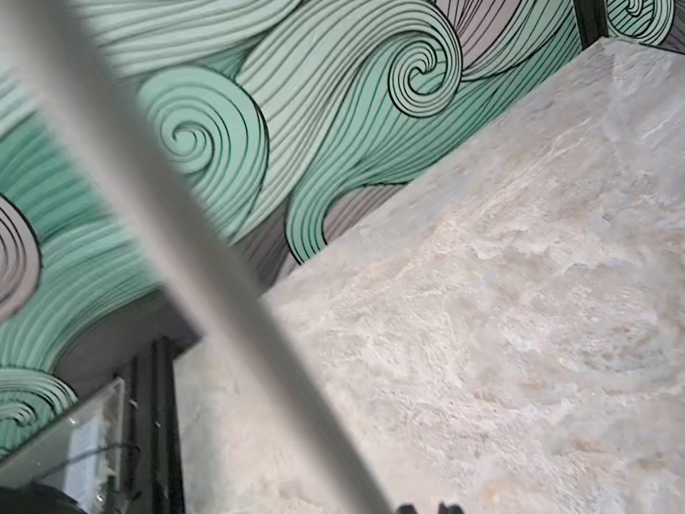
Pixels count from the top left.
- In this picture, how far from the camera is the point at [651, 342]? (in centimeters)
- 33.2 centimeters
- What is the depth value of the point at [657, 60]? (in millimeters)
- 532 millimeters
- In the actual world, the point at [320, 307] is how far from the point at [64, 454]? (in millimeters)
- 351 millimeters
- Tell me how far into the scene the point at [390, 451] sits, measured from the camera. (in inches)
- 15.7 inches
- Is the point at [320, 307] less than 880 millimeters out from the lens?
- yes
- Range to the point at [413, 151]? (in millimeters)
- 684 millimeters
